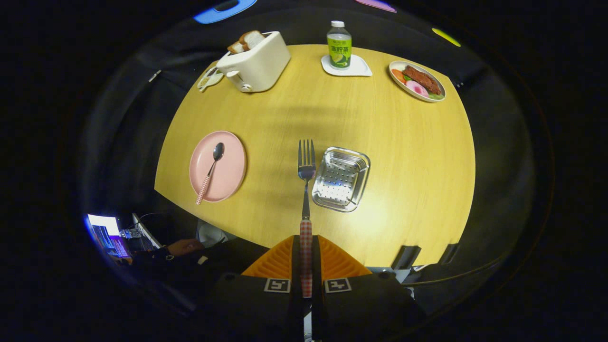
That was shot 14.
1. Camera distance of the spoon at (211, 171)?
Roughly 36.3 cm.
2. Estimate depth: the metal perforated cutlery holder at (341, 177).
Depth: 30.3 cm.
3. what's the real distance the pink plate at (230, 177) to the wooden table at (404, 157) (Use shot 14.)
I get 41.0 cm.
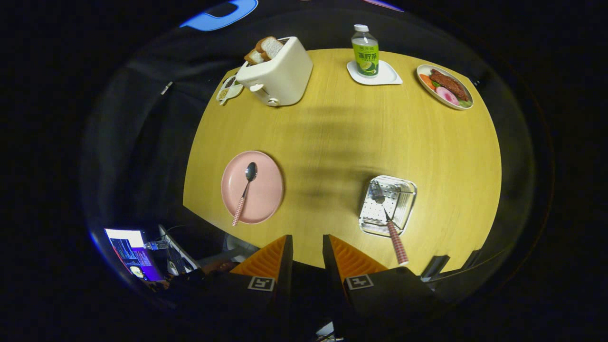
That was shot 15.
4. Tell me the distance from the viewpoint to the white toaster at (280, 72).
Its depth is about 25.1 cm.
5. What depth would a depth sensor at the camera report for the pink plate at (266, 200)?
It's about 36.8 cm away.
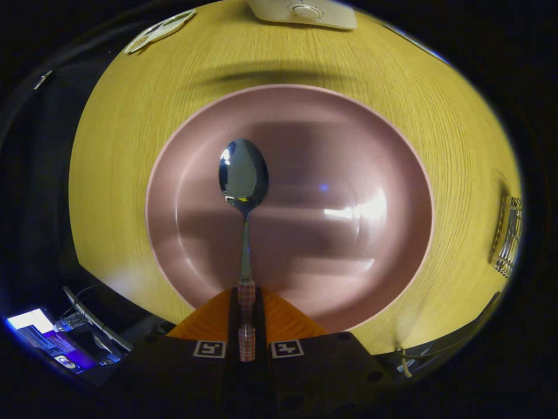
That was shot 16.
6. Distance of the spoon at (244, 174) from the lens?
Depth: 13.1 cm.
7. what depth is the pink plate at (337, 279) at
Roughly 13.3 cm from the viewpoint.
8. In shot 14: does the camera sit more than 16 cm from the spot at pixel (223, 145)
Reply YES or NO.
YES.
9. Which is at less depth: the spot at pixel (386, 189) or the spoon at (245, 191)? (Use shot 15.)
It's the spot at pixel (386, 189).
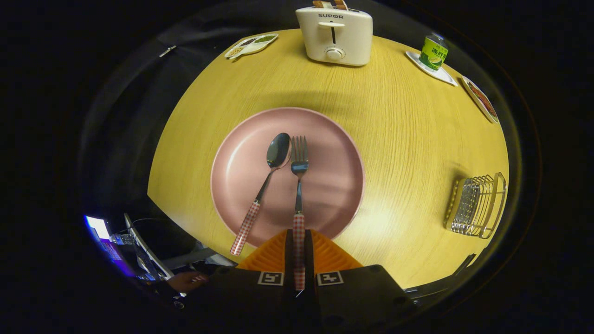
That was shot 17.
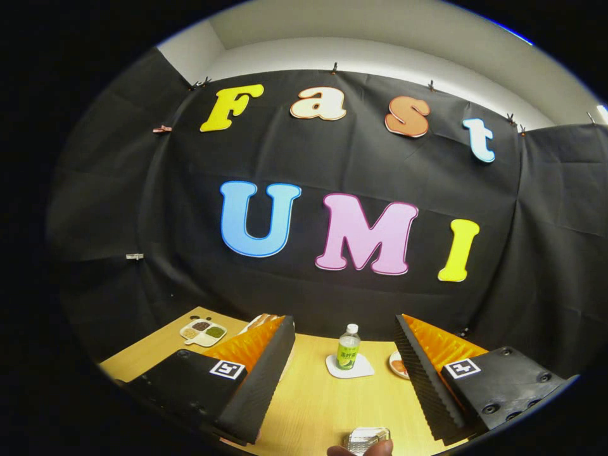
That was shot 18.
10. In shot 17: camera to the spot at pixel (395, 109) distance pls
18.5 cm.
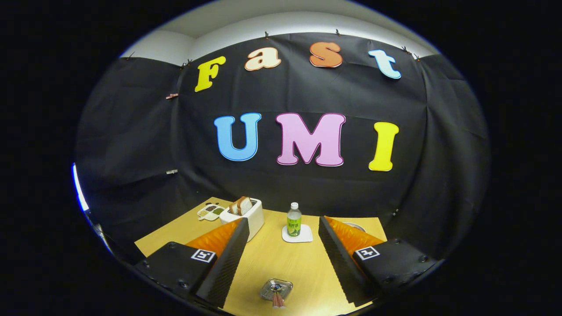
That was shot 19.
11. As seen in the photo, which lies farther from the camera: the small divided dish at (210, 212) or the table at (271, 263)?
It would be the small divided dish.
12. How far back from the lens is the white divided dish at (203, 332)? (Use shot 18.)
61.4 cm.
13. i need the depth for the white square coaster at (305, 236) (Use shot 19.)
Around 56.2 cm.
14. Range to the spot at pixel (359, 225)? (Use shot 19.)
Its depth is about 56.5 cm.
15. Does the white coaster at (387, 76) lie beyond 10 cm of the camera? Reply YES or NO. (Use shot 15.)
YES.
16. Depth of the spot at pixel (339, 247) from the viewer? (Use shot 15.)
It's about 11.2 cm away.
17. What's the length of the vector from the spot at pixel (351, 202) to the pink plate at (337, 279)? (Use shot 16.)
Close to 6.7 cm.
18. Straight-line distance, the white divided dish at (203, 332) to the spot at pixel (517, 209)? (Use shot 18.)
Best guess: 152.1 cm.
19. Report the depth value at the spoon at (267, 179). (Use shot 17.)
19.8 cm.
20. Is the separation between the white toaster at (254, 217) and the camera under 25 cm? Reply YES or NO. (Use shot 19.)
NO.
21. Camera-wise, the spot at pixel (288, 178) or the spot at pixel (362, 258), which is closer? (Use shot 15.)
the spot at pixel (362, 258)
